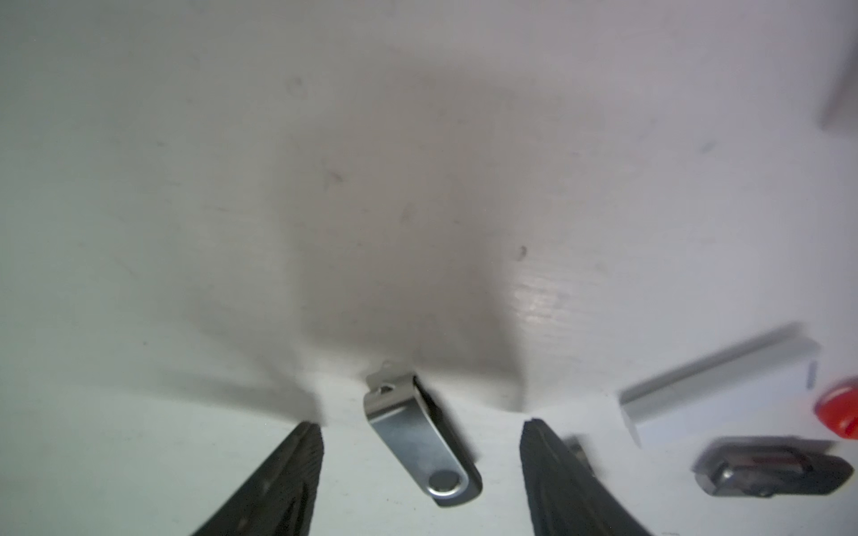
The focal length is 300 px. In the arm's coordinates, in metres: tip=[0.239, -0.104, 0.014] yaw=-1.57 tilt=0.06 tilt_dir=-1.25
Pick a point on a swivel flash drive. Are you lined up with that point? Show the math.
Swivel flash drive: at (424, 452)
Where the gripper would land: (426, 435)
Gap right in the image ≈ -0.001 m
Gap up in the image ≈ -0.004 m
Image right, in the arm's axes = (cos(yaw), sin(yaw)) = (cos(-1.57), sin(-1.57)) = (0.001, -1.000)
Image up, in the arm's axes = (-sin(yaw), cos(yaw)) = (1.000, 0.001)
Move = gap right * image right + gap up * image up = -0.001 * (0.001, -1.000) + (-0.004) * (1.000, 0.001) = (-0.004, 0.001) m
New position = tip + move = (0.239, -0.104) + (-0.004, 0.001) = (0.235, -0.103) m
Distance to move = sqrt((-0.004)^2 + 0.001^2) = 0.004 m
Lined up (within 0.02 m)? 0.004 < 0.02, so yes
